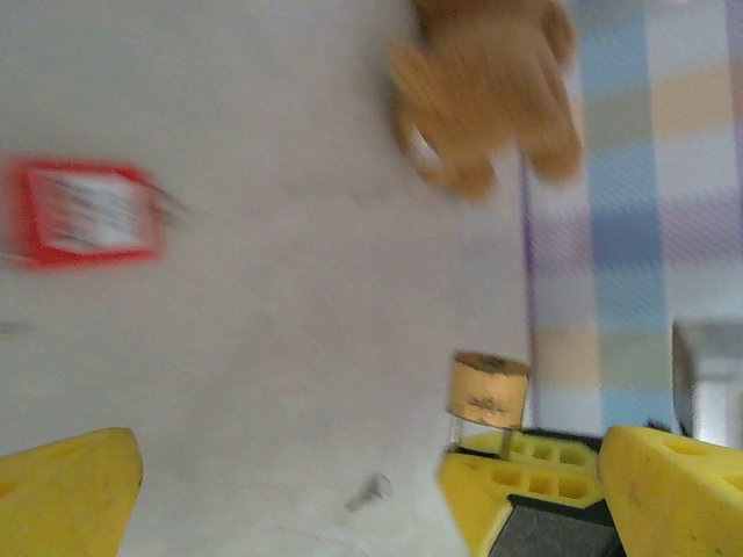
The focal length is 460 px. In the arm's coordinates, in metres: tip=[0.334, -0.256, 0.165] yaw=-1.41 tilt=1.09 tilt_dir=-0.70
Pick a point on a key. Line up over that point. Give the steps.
Key: pixel (369, 493)
Spot straight below the gripper: (56, 407)
Error right in the picture ≈ 0.210 m
Error up in the picture ≈ -0.081 m
Picture right, in the arm's axes = (cos(yaw), sin(yaw)) = (cos(-1.41), sin(-1.41)) = (0.160, -0.987)
Picture up, in the arm's axes = (-sin(yaw), cos(yaw)) = (0.987, 0.160)
Move = error right × picture right + error up × picture up = 0.210 × (0.160, -0.987) + (-0.081) × (0.987, 0.160) = (-0.046, -0.220) m
New position = tip + move = (0.334, -0.256) + (-0.046, -0.220) = (0.288, -0.476) m
Length of the move = √((-0.046)² + (-0.220)²) = 0.225 m
Lined up before moving (within 0.02 m)? 0.225 ≥ 0.02, so no
